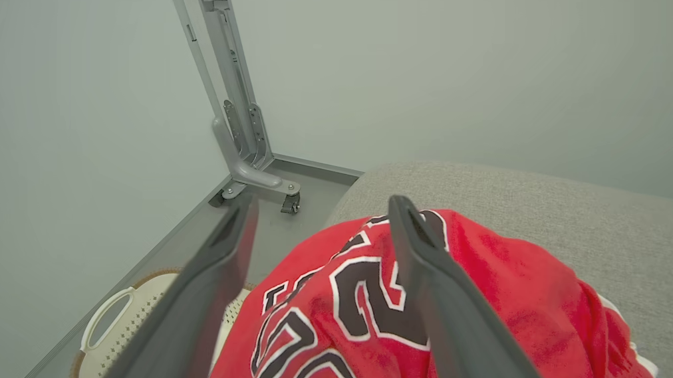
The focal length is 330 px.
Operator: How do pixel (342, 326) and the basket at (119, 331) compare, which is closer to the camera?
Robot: pixel (342, 326)
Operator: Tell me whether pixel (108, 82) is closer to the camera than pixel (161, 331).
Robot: no
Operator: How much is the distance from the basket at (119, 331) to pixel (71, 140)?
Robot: around 12.9 inches
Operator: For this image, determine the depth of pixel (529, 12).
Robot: around 20.0 inches
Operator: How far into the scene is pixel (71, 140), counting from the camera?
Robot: around 20.1 inches
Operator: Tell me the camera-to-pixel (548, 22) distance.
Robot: around 20.0 inches
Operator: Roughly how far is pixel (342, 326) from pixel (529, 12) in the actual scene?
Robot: around 22.5 inches
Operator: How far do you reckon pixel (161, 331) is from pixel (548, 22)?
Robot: around 25.2 inches
